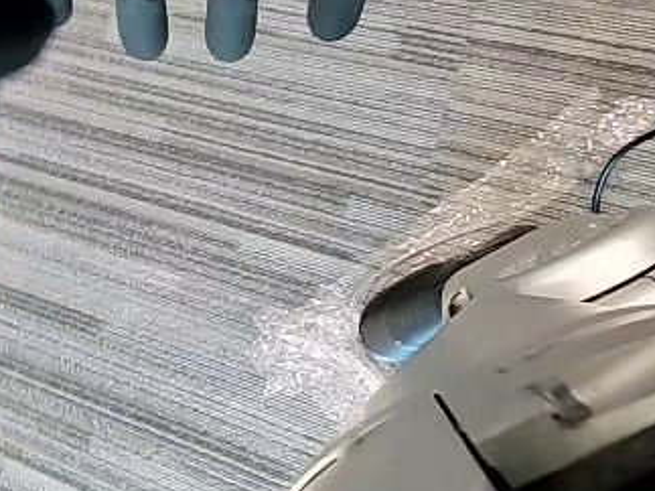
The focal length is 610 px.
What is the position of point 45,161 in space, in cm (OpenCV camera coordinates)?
(-30.0, -9.0, 60.8)

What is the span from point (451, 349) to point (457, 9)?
0.433 m

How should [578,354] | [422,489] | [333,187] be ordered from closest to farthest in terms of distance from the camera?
[422,489] < [578,354] < [333,187]

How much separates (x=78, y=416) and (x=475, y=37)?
1.764 ft

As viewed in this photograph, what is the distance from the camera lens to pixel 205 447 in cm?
58.9

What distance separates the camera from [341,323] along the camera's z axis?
587 mm

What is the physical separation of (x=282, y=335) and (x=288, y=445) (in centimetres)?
10.0

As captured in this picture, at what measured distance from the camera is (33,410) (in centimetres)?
59.9

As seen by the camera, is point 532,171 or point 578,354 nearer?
point 578,354

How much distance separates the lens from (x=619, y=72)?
60.5 cm

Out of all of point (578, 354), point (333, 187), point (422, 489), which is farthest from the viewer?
point (333, 187)

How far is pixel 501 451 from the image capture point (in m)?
0.179

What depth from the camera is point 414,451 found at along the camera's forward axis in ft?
0.599

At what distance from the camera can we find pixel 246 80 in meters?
0.604

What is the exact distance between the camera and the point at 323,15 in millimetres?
159

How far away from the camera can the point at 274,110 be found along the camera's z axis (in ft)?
1.972

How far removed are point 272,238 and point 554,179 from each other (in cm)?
25.5

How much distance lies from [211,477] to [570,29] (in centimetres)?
53.2

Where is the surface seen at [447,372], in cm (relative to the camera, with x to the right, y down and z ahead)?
(4.1, 4.5, 24.1)

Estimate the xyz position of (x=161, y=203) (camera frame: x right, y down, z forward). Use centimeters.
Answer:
(-16.7, -4.2, 60.0)

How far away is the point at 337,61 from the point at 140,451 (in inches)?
16.88

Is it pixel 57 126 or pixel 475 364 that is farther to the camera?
pixel 57 126

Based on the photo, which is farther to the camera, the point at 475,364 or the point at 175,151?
the point at 175,151
